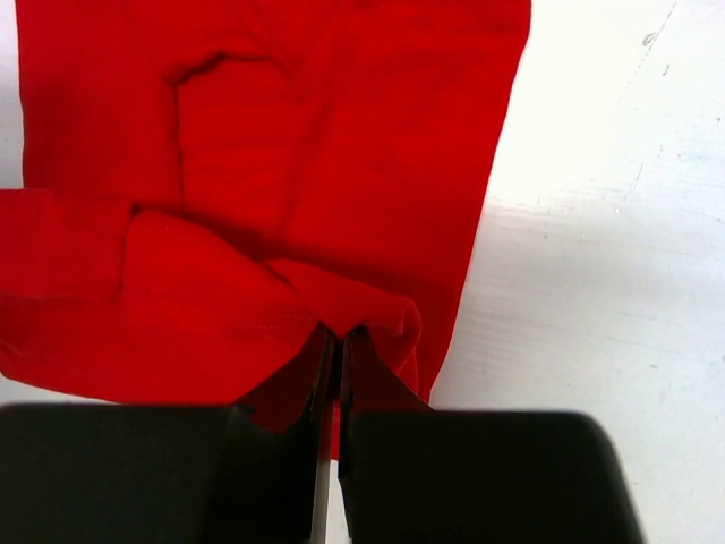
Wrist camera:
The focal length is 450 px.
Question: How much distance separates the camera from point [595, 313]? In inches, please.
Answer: 8.5

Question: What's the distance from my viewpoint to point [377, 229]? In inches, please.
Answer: 8.8

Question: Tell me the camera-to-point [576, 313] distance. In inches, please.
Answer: 8.5

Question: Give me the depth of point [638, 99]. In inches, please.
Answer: 7.6

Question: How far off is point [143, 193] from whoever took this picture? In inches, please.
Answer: 9.5

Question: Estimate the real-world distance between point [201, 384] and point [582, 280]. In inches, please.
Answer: 7.8

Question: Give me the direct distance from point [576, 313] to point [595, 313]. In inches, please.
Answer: 0.4

